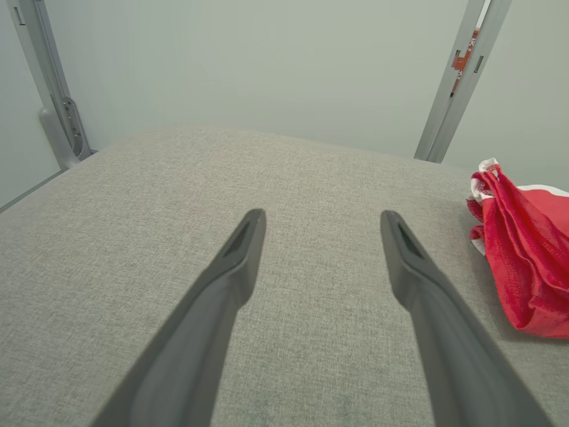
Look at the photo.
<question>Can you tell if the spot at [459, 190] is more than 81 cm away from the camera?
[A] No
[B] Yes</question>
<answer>A</answer>
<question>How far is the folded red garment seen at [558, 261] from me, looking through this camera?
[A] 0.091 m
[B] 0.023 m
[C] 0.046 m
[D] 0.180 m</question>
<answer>D</answer>
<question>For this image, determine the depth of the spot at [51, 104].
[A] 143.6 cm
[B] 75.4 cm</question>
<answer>B</answer>
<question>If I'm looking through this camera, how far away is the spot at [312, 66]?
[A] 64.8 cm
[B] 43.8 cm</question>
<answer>A</answer>
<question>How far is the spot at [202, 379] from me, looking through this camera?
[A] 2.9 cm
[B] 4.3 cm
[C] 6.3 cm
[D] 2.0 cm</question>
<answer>C</answer>
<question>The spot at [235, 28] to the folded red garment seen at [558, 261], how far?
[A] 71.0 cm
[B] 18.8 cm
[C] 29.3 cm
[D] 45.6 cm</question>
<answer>A</answer>
